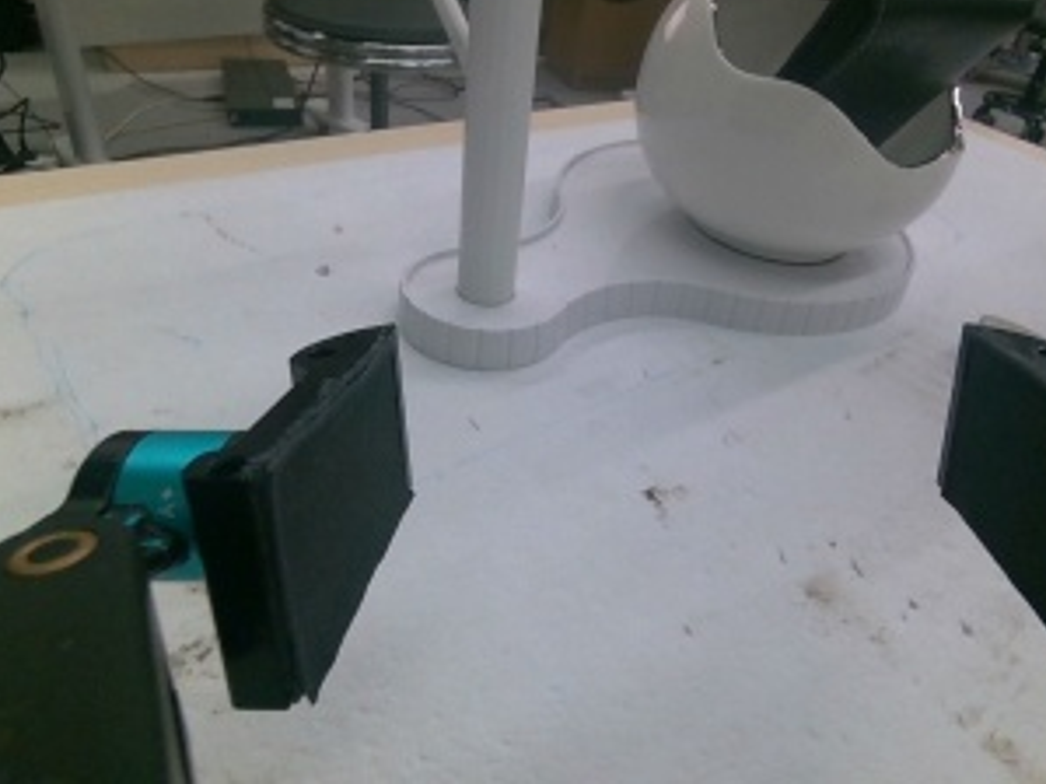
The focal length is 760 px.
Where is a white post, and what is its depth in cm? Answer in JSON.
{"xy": [488, 190], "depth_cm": 23.8}
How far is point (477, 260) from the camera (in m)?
0.251
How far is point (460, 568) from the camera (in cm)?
18.7
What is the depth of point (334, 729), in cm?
15.1
